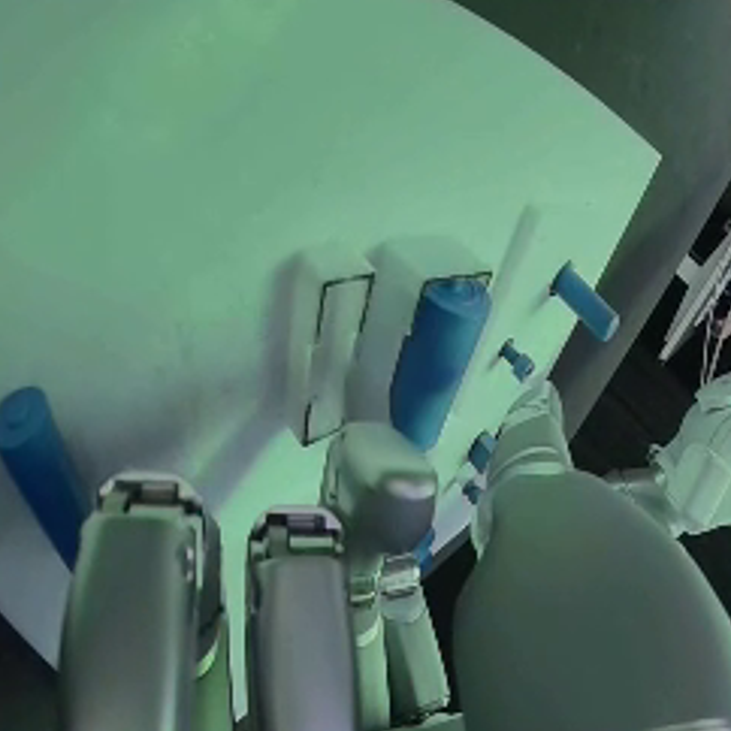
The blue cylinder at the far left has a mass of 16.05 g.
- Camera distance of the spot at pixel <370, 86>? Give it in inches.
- 4.2in
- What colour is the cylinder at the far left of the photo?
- The cylinder at the far left is blue.
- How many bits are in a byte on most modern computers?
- Eight bits
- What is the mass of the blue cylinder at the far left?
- Its mass is 16.05 g.
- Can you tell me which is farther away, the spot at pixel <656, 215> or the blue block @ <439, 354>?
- the spot at pixel <656, 215>
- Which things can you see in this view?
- I can see robot fingers, blue cylinders, smaller blue pieces, pale raised holders with dark outlines and a large pale surface.
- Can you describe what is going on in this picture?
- A robot hand reaches over a pale surface that looks green in the light. Several blue pieces, some rod-shaped, are on or around raised holders on the surface. The area beyond the surface's edge is mostly dark.
